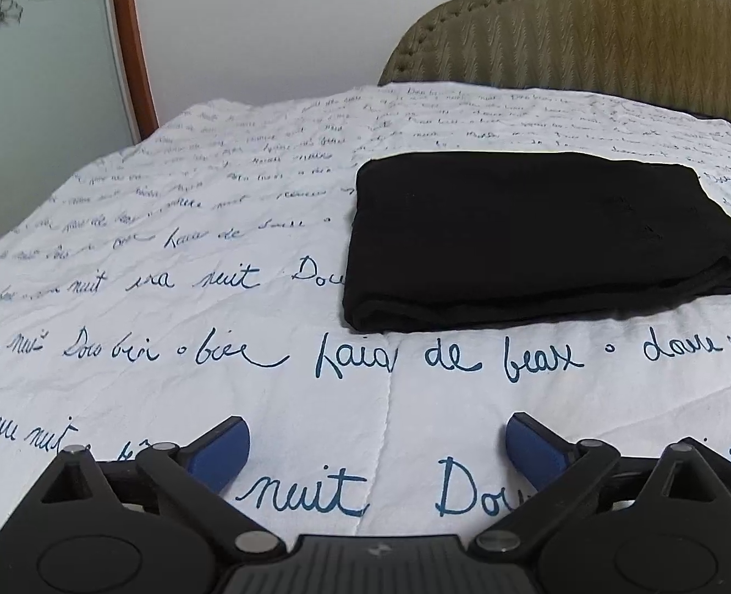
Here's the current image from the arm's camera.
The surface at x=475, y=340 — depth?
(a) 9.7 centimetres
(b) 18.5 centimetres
(b)
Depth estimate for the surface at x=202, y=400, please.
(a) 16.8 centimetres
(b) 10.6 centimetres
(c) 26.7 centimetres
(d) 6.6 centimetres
(a)
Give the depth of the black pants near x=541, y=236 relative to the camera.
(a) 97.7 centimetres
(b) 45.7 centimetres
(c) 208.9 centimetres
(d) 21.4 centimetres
(d)
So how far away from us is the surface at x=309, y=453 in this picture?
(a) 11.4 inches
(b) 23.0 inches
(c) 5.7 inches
(c)
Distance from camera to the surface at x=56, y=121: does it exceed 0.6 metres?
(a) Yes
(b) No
(a)
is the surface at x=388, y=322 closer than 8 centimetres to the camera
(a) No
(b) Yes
(a)
